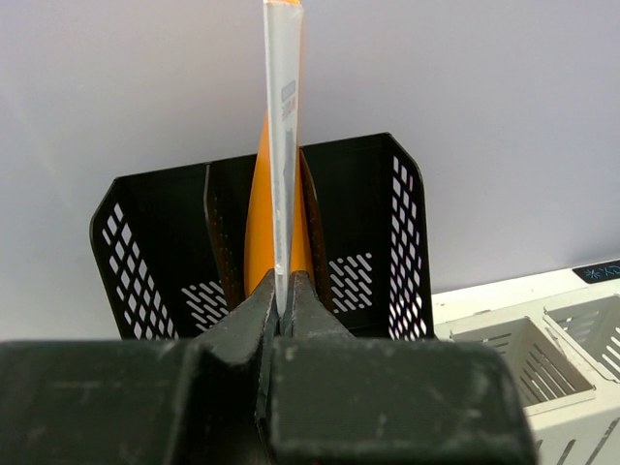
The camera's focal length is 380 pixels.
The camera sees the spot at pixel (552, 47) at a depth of 38.0 centimeters.
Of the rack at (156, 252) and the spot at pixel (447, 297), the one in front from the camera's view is the rack at (156, 252).
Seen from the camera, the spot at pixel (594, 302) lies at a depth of 34.4 centimeters.
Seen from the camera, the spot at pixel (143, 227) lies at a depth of 34.6 centimeters.
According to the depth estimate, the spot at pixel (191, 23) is 32.2 centimeters from the camera.
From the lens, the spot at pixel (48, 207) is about 39.5 centimeters away.
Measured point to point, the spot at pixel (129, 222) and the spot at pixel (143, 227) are 2.0 centimeters apart.
